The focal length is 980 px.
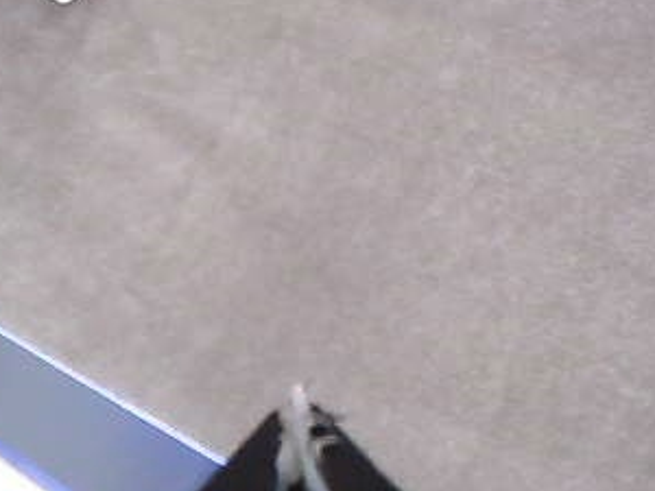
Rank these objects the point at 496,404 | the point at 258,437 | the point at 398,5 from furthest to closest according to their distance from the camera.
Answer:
the point at 398,5
the point at 496,404
the point at 258,437

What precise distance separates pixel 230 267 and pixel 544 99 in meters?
0.127

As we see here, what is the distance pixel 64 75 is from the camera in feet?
1.379

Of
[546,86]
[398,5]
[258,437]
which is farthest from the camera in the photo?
[398,5]

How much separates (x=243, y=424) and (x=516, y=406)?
95 mm

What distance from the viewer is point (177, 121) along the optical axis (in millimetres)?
392

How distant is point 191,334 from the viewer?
14.23 inches

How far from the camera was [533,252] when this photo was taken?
1.067 feet

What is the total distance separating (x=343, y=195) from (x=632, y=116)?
0.333ft

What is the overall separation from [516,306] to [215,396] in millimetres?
111

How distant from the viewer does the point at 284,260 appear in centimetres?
35.7

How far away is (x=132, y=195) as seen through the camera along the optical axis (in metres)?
0.389

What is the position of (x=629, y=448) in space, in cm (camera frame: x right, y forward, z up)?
(9.0, 29.7, -6.1)

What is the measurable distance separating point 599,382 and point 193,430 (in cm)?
14.0

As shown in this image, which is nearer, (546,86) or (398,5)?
(546,86)

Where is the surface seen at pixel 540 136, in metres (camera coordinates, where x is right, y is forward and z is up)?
(0.072, 0.337, 0.037)

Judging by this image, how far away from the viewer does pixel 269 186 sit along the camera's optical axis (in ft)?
1.209

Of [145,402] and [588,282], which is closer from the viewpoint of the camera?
[588,282]

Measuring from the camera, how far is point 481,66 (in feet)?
1.155

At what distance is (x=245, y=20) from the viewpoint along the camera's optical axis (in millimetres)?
395

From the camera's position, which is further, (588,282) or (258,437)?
(588,282)

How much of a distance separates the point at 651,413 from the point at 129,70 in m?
0.244

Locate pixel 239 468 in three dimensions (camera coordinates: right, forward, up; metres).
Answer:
(-0.010, 0.110, -0.025)
